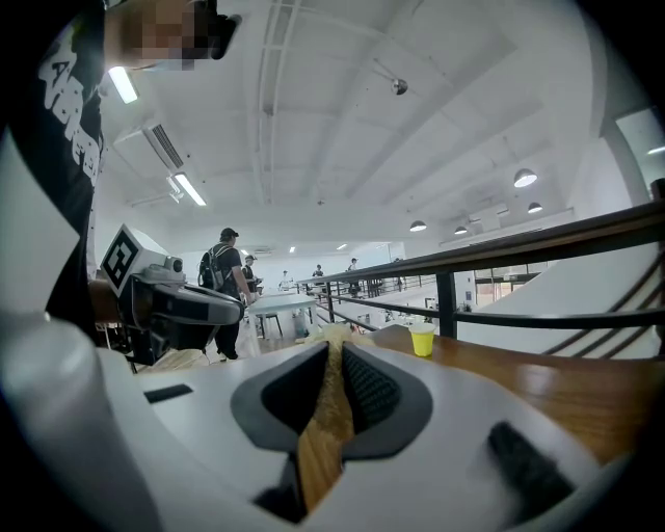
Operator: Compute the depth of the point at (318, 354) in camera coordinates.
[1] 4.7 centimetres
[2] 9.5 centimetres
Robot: [2] 9.5 centimetres
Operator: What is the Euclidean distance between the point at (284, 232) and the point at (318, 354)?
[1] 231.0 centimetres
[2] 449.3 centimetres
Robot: [2] 449.3 centimetres
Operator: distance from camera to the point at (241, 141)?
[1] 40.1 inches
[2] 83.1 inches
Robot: [2] 83.1 inches
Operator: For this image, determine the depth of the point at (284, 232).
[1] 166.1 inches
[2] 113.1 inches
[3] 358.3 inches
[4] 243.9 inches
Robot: [1] 166.1 inches
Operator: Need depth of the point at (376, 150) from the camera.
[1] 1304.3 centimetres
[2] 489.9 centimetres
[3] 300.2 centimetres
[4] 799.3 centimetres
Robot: [3] 300.2 centimetres
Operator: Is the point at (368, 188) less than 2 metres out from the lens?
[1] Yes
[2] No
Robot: [2] No
